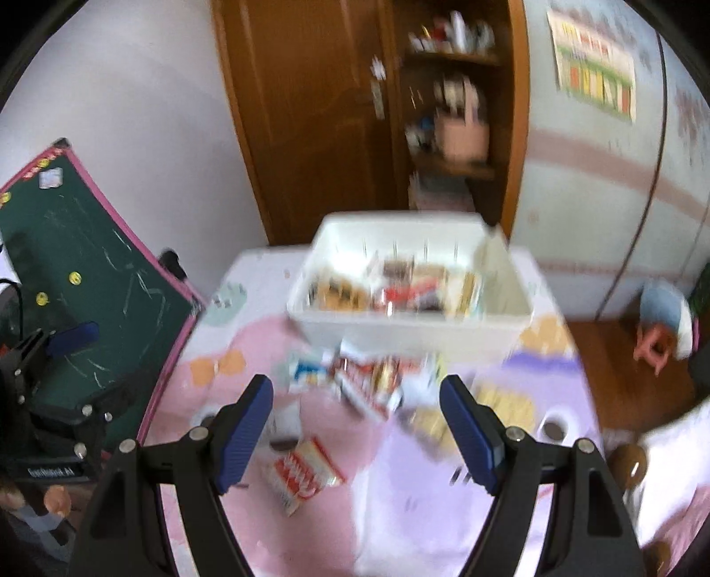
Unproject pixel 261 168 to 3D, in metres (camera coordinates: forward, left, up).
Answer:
(1.406, 0.563, 0.822)

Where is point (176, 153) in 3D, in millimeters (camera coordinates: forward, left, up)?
(826, 754, 642)

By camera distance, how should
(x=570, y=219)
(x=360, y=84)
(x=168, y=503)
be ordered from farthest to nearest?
(x=360, y=84) → (x=570, y=219) → (x=168, y=503)

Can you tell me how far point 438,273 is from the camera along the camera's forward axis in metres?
0.415

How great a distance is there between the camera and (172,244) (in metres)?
0.907

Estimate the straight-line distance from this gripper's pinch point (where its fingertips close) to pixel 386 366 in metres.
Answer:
0.164

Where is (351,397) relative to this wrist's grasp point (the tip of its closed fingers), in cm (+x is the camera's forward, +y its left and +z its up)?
(16.8, 0.6, -6.7)

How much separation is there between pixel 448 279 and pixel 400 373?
203 mm

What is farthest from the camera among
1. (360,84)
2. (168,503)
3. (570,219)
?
(360,84)

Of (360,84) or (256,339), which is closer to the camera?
(256,339)

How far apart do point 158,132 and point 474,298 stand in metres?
1.203

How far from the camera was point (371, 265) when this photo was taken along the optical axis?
51.8 cm

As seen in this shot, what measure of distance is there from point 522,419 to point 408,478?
0.147 m

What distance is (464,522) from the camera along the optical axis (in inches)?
8.05

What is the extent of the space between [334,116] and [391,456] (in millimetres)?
1469

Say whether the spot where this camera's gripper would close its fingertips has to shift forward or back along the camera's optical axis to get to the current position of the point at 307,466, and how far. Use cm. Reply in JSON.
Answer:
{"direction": "forward", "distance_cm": 13.7}

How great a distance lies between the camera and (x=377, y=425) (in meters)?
0.305

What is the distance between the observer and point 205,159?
3.348 feet

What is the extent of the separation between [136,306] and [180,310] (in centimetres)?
13.8

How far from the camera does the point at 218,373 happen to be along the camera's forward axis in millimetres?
381

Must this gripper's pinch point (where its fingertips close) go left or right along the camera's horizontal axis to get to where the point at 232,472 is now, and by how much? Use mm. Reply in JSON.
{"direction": "left", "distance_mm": 41}

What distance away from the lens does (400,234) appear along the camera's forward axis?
49.1cm

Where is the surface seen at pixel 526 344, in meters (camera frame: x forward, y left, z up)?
(0.350, -0.259, -0.059)

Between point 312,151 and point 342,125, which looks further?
point 312,151

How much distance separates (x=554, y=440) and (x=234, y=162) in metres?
1.694

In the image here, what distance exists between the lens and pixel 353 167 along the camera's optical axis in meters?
1.368

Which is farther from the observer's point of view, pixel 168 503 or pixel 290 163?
pixel 290 163
